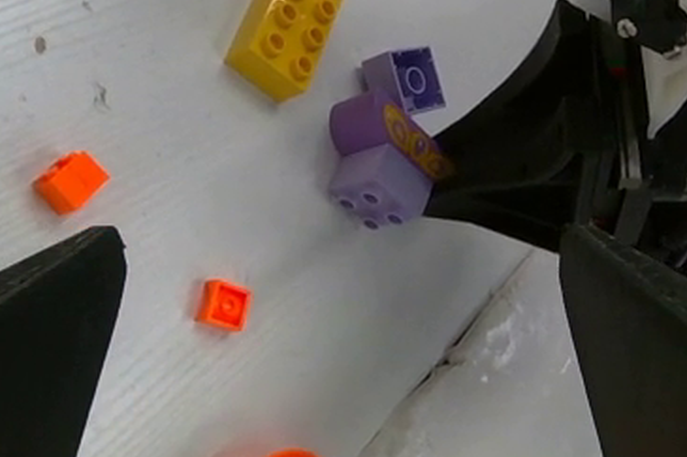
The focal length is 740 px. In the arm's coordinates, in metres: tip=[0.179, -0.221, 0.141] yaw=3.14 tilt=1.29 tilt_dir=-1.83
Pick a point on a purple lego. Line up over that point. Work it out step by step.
Purple lego: pixel (403, 74)
Spot straight below the gripper: (76, 300)
Gap right in the image ~ 0.137 m
Gap up in the image ~ 0.115 m
Image right, in the arm's axes = (cos(yaw), sin(yaw)) = (cos(3.14), sin(3.14)) = (-1.000, 0.002)
Image up, in the arm's axes = (-sin(yaw), cos(yaw)) = (-0.002, -1.000)
Move = gap right * image right + gap up * image up = 0.137 * (-1.000, 0.002) + 0.115 * (-0.002, -1.000) = (-0.137, -0.115) m
Target = tip + move = (0.179, -0.221) + (-0.137, -0.115) = (0.042, -0.336) m
Length of the move = sqrt((-0.137)**2 + (-0.115)**2) = 0.179 m
Lined up to begin with (within 0.02 m)? 0.179 >= 0.02, so no
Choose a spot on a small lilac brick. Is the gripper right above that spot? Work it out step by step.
Small lilac brick: pixel (379, 187)
Spot straight below the gripper: (76, 300)
Gap right in the image ~ 0.113 m
Gap up in the image ~ 0.054 m
Image right, in the arm's axes = (cos(yaw), sin(yaw)) = (cos(3.14), sin(3.14)) = (-1.000, 0.002)
Image up, in the arm's axes = (-sin(yaw), cos(yaw)) = (-0.002, -1.000)
Move = gap right * image right + gap up * image up = 0.113 * (-1.000, 0.002) + 0.054 * (-0.002, -1.000) = (-0.113, -0.054) m
Target = tip + move = (0.179, -0.221) + (-0.113, -0.054) = (0.066, -0.275) m
Length of the move = sqrt((-0.113)**2 + (-0.054)**2) = 0.125 m
Lined up (within 0.02 m)? 0.125 >= 0.02, so no
